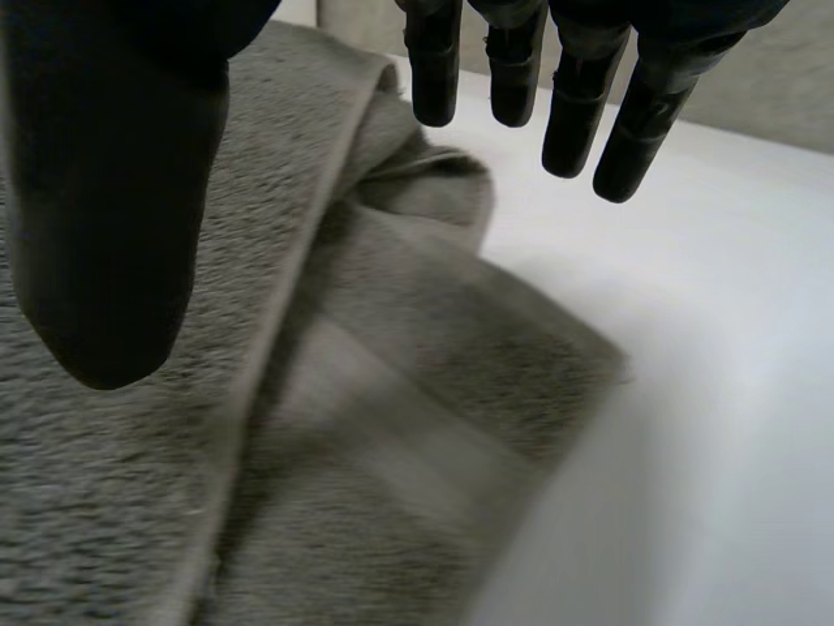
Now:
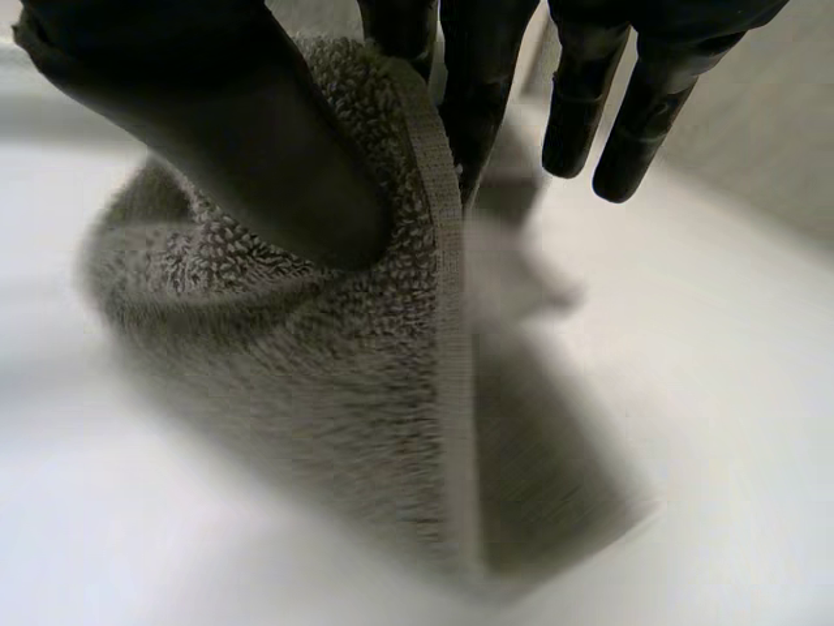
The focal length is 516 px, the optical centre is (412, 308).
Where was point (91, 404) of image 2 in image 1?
out of view
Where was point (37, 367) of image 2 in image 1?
out of view
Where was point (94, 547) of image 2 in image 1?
out of view
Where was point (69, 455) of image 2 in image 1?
out of view
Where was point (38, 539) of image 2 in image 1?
out of view
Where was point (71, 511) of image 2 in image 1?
out of view
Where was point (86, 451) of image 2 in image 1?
out of view
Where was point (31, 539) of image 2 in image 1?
out of view
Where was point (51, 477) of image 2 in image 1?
out of view
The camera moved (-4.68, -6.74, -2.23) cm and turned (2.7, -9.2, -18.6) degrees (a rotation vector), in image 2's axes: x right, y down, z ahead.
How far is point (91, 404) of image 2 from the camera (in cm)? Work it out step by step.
Match in image 1: out of view, so can't triangulate
Depth ≈ 19.9 cm
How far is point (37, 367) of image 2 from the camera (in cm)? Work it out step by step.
Match in image 1: out of view, so can't triangulate
Depth ≈ 20.8 cm
